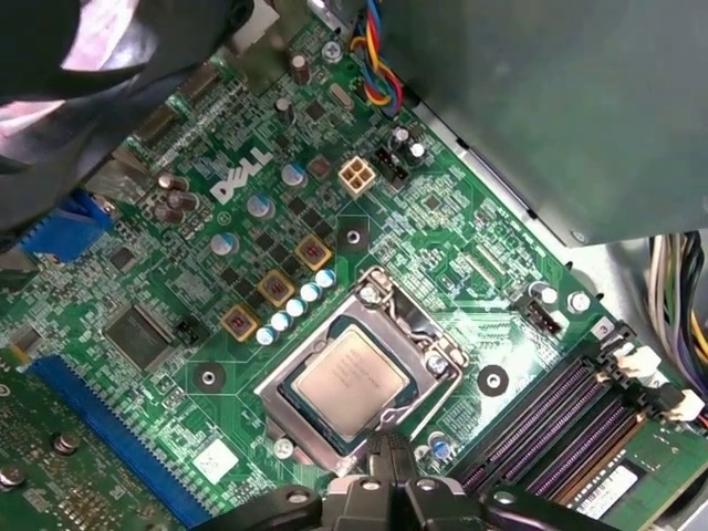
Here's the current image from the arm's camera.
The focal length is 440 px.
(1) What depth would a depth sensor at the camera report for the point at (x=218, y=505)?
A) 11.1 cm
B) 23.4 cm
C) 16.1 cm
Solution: C
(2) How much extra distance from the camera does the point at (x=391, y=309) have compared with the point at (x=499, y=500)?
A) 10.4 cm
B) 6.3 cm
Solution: B
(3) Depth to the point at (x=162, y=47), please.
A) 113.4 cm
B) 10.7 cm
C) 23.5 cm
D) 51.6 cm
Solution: B
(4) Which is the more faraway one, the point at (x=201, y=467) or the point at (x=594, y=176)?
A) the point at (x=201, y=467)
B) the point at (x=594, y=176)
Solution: A
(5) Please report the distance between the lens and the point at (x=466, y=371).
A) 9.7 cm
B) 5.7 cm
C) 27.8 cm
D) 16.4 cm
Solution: D
